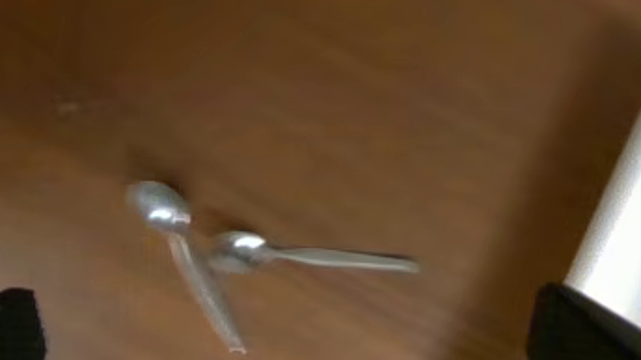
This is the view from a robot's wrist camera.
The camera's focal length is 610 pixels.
The approach-axis offset between the TCP and the metal utensil at (153,198) is 27 cm.
The side of the gripper that the metal utensil at (153,198) is on is the left.
